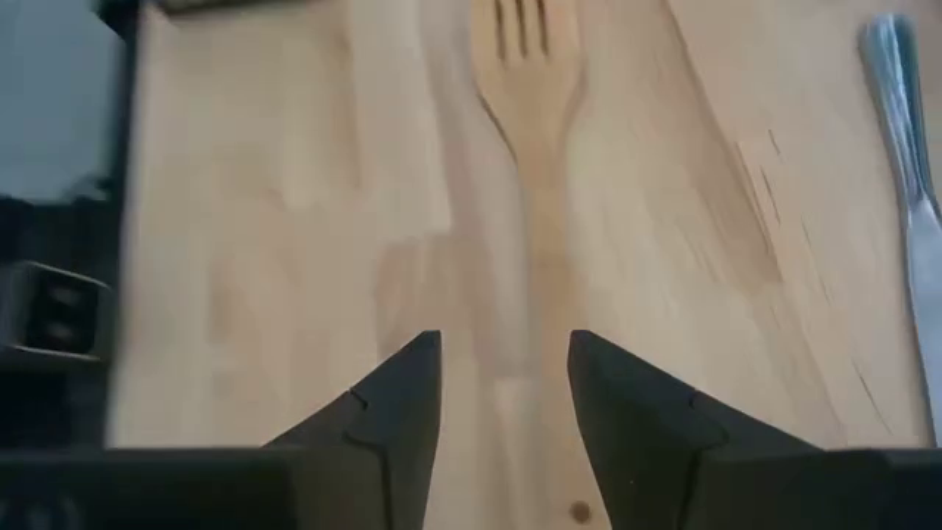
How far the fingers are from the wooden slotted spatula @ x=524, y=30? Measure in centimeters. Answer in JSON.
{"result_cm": 22.2}
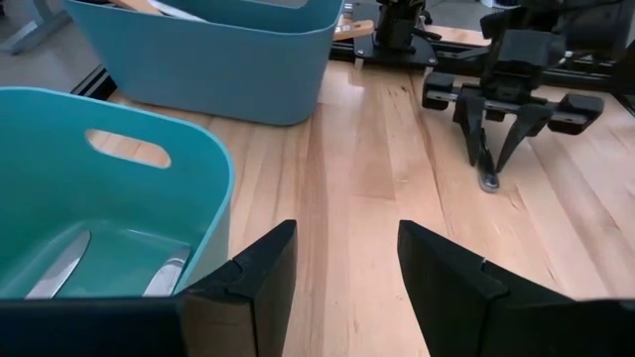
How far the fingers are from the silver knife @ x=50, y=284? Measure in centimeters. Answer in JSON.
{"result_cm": 23.9}
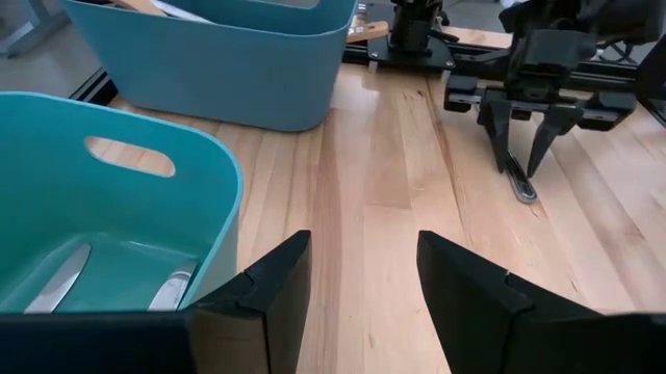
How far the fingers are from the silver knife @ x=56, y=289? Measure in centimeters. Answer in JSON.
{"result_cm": 24.0}
